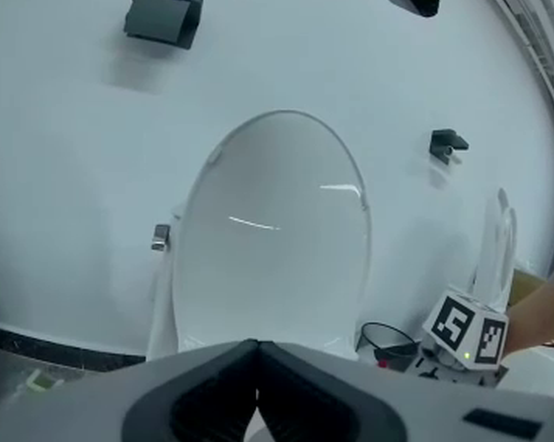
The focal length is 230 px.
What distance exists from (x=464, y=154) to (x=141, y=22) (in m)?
1.398

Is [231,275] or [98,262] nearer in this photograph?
[231,275]

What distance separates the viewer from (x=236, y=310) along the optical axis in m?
0.347

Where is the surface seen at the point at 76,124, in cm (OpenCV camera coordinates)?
(-49.0, -24.7, 44.0)

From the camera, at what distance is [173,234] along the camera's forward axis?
329 millimetres

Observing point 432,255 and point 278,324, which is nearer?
point 278,324

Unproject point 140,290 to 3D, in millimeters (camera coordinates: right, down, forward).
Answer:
(-379, 195, 572)

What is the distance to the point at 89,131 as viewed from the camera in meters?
0.456

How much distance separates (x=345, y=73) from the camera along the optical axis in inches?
26.89

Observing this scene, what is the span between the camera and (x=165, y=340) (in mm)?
300

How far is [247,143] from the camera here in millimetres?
353

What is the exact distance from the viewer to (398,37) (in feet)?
2.433

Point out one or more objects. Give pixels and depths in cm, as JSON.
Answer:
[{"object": "raised lid", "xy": [275, 230], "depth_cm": 37.4}]

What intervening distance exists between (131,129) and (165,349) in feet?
1.664

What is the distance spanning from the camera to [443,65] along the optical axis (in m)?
0.862

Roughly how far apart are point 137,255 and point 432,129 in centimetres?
118.7

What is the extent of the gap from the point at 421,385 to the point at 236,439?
7.5 centimetres

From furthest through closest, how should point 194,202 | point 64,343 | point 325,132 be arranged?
point 64,343 > point 325,132 > point 194,202
